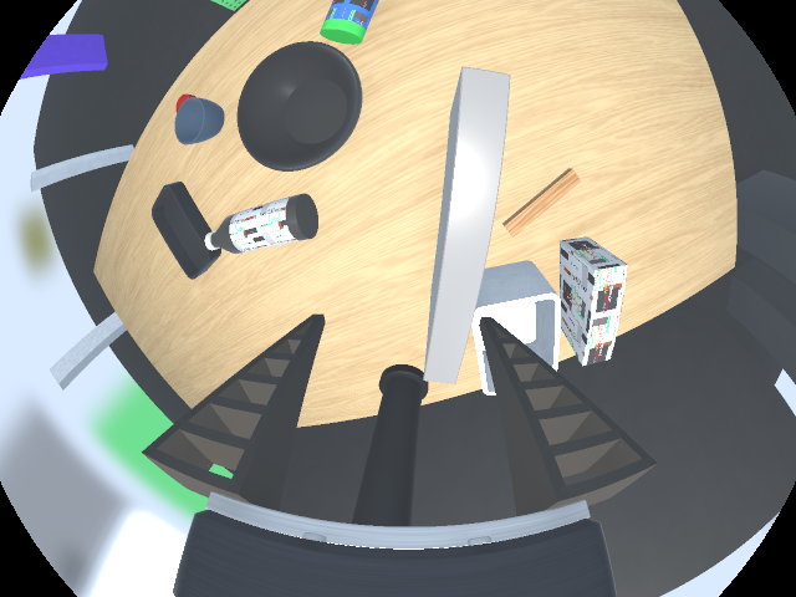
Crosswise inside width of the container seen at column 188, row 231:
0.09 m
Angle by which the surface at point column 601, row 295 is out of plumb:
90 deg
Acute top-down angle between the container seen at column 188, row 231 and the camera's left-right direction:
59 deg
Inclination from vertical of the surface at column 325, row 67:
37 deg
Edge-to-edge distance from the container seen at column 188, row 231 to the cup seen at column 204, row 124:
0.09 m
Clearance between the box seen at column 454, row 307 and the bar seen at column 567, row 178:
0.05 m
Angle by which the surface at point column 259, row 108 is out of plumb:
28 deg
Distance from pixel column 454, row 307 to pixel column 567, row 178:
0.24 m
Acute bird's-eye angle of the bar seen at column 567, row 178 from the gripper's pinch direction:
46 deg
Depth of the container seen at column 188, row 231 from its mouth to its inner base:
0.03 m
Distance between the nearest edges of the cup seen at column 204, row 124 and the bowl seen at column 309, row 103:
0.07 m
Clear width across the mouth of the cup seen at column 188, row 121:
0.07 m
